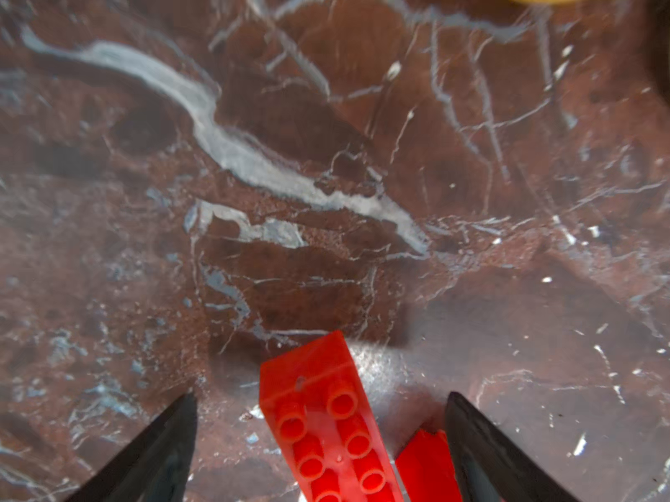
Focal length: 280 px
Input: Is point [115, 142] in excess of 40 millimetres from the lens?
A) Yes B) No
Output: A)
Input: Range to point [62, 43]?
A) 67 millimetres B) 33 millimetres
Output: A)
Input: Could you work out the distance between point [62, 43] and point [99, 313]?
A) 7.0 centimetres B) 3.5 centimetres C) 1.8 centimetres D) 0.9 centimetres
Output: A)
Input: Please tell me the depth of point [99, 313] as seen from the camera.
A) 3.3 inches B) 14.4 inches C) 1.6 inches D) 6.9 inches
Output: A)
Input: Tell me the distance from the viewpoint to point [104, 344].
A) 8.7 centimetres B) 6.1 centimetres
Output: A)
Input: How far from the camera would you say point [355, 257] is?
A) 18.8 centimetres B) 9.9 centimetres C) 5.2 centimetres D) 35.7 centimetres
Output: B)
